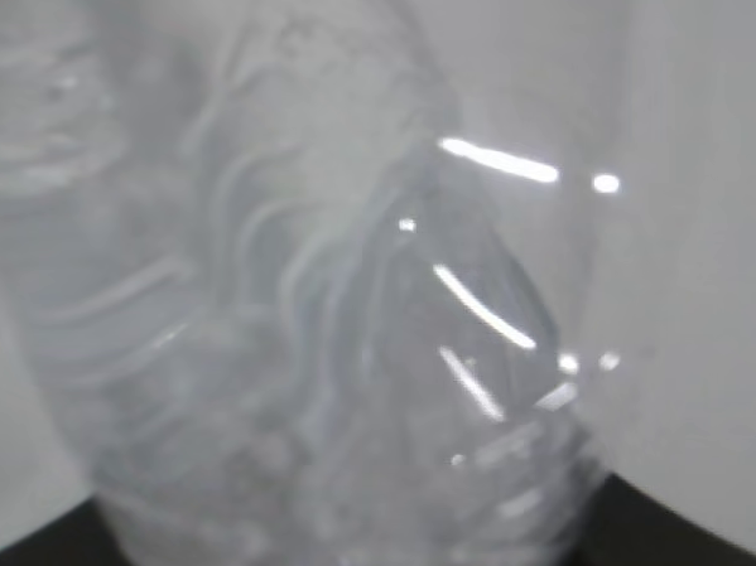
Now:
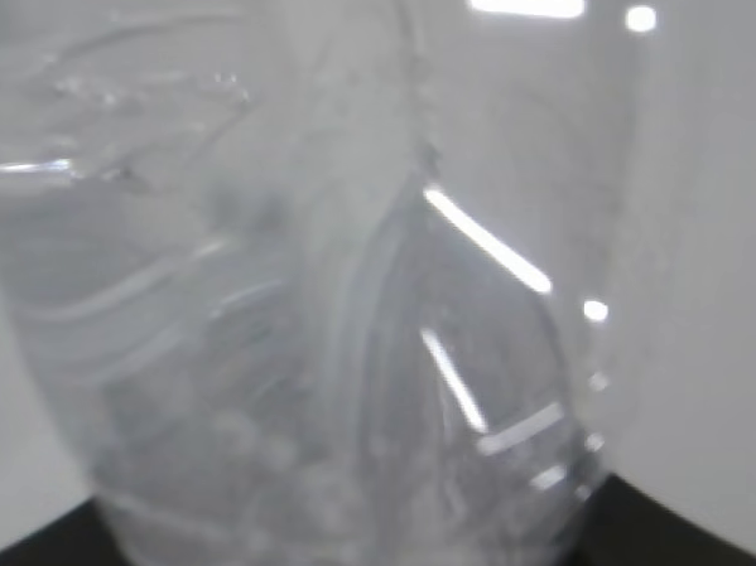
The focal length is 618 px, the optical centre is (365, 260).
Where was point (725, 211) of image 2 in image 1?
out of view
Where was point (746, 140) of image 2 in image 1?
out of view
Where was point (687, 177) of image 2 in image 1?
out of view
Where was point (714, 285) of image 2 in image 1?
out of view
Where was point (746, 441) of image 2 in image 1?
out of view
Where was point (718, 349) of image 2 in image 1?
out of view
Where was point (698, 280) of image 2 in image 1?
out of view
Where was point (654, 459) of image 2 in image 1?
out of view
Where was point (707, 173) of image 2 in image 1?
out of view
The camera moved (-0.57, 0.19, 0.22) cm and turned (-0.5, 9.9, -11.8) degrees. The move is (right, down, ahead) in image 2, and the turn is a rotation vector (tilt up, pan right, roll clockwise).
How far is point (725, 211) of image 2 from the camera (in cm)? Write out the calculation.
Same point in image 1: out of view, so can't triangulate
Estimated depth ≈ 33.0 cm
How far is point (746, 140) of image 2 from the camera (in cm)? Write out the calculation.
Same point in image 1: out of view, so can't triangulate
Estimated depth ≈ 34.5 cm
